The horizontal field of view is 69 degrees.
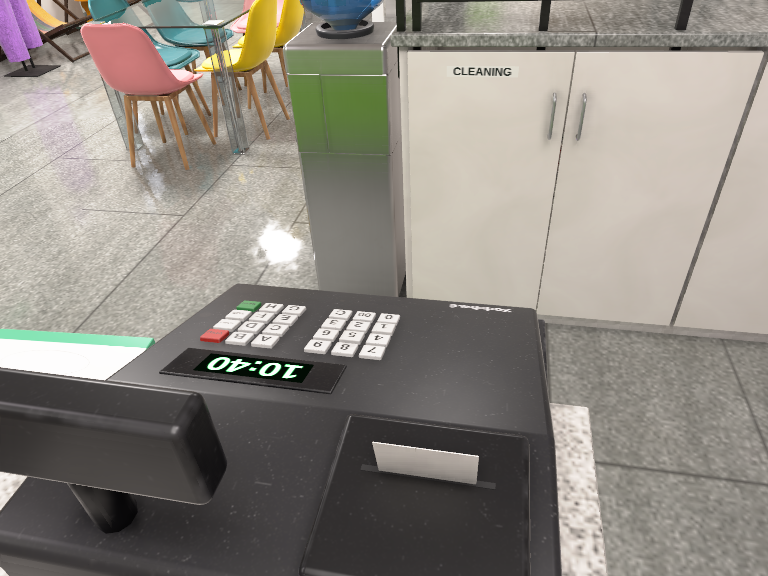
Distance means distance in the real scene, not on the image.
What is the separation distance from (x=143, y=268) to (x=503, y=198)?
165.0cm

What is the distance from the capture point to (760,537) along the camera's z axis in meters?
1.408

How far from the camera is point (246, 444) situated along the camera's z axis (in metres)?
0.370

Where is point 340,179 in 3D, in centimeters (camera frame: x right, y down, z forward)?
(-15.0, -37.4, 191.9)

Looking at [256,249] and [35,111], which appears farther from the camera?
[35,111]

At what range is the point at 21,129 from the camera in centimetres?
401.6

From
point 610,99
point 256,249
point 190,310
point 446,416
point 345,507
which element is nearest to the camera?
point 345,507

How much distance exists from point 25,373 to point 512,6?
6.064 ft

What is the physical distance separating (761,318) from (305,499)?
6.657 feet

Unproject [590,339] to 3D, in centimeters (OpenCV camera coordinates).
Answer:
(74.5, 18.6, 200.7)

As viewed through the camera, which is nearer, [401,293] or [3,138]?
[401,293]

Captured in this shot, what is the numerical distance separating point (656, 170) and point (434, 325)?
4.597 feet

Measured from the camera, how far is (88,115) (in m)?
4.184

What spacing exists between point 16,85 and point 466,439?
19.431ft

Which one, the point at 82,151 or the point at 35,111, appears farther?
the point at 35,111

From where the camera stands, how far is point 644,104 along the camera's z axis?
1.539 m

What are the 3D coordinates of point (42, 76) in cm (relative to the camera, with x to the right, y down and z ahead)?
(-312.3, -193.4, 509.0)

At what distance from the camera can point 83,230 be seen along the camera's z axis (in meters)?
2.813

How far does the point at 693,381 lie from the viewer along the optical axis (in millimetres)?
1827

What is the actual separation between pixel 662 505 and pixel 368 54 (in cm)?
150.7

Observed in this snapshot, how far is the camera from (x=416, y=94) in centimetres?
164.6

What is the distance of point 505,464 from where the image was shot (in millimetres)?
335

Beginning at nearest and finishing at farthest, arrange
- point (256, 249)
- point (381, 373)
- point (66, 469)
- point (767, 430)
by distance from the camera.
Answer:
1. point (66, 469)
2. point (381, 373)
3. point (767, 430)
4. point (256, 249)
